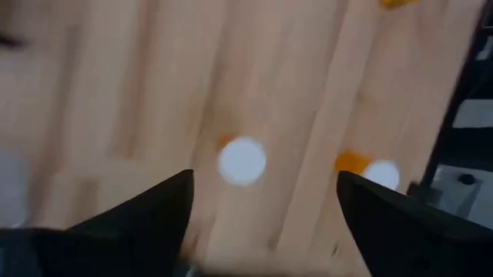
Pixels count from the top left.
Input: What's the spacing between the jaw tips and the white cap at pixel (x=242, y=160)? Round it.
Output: 13cm
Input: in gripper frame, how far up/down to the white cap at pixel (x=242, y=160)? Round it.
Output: 4cm down
